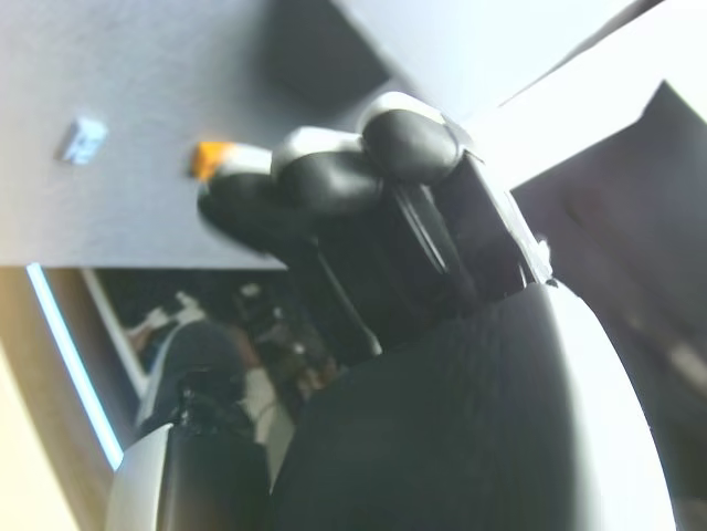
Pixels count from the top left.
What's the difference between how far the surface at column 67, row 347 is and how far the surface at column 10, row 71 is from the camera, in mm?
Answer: 313 mm more distance.
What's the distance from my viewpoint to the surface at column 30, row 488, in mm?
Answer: Approximately 393 mm.
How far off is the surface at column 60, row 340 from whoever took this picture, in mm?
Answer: The surface at column 60, row 340 sits about 505 mm away.
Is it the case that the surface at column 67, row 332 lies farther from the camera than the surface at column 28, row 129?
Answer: Yes.
